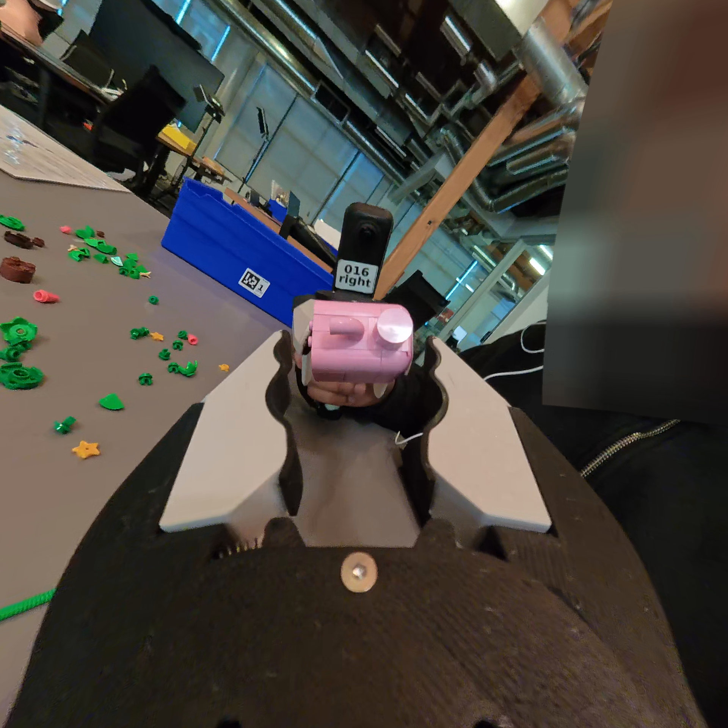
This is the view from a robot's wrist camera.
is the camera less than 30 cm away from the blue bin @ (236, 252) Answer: No.
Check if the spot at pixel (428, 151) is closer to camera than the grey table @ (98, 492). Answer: No.
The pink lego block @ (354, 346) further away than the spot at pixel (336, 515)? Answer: No.
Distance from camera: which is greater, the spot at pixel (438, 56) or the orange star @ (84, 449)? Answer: The spot at pixel (438, 56), by depth.
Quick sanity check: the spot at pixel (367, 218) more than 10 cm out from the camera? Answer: Yes.
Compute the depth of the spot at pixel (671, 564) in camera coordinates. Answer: Around 18.2 cm.
